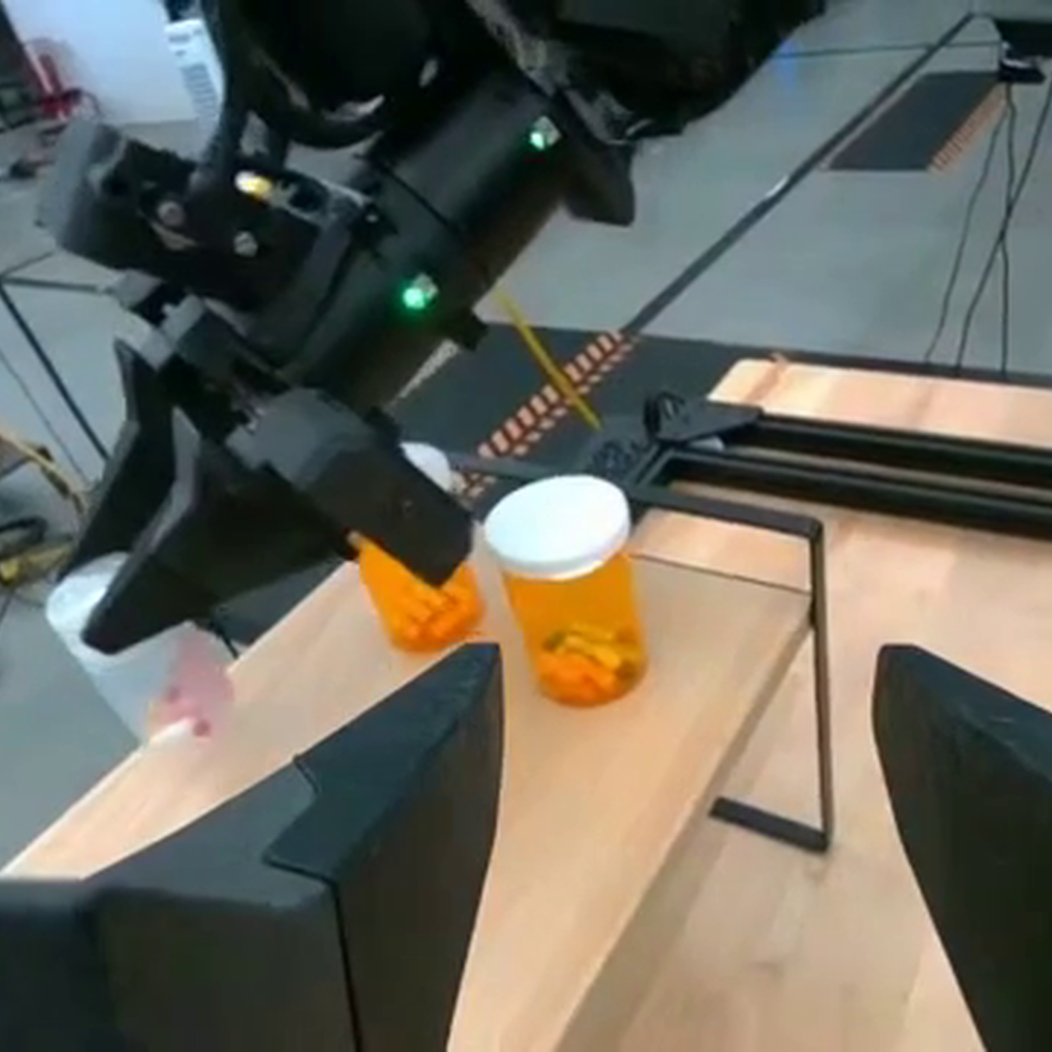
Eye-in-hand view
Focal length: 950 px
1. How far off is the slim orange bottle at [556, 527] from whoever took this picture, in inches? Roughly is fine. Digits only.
11
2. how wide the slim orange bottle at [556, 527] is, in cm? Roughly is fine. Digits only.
4
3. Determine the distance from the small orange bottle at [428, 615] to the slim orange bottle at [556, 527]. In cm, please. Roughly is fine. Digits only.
8
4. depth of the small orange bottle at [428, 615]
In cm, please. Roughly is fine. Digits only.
35
